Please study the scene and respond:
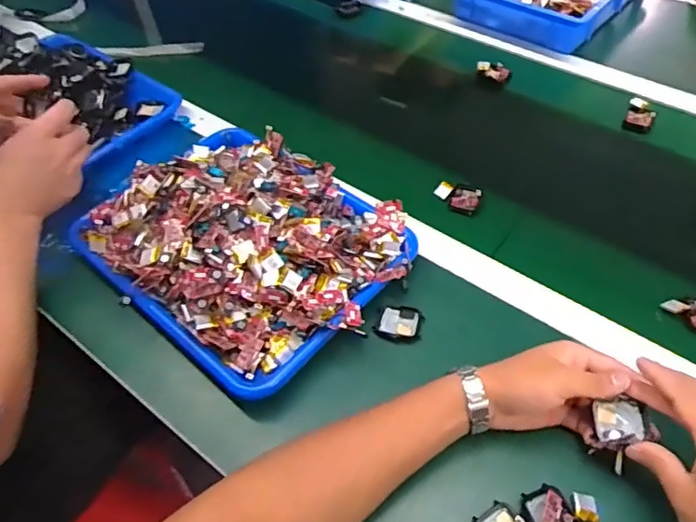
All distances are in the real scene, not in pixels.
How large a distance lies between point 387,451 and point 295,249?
0.221 metres

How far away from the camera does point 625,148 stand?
730 millimetres

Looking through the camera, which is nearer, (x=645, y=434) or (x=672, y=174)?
(x=645, y=434)

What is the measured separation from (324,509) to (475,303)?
26.4cm

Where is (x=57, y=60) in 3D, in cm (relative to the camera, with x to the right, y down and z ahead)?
(-42.7, -29.6, 84.8)

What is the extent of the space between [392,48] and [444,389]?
0.960 metres

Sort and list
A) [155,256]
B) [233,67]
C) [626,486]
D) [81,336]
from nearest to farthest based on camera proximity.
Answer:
[626,486]
[155,256]
[81,336]
[233,67]

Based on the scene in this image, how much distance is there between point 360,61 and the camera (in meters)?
1.211

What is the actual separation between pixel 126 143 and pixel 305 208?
316 millimetres

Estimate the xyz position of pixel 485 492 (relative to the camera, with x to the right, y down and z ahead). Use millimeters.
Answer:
(111, 187, 434)

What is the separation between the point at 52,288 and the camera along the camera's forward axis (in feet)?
2.030

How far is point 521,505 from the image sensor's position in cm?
42.6

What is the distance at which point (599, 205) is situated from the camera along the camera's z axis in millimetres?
771

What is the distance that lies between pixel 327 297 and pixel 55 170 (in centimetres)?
31.3

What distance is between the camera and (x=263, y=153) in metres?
0.649

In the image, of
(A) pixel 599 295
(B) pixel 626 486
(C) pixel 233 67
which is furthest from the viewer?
(C) pixel 233 67

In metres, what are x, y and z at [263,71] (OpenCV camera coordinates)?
(-0.174, -0.394, 1.157)

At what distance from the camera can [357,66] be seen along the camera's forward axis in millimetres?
1220

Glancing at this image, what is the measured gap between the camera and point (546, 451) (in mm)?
454

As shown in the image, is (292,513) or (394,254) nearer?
(292,513)

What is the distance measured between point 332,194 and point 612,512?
396 millimetres

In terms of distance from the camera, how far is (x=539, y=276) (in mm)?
834

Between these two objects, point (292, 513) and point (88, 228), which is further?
point (88, 228)
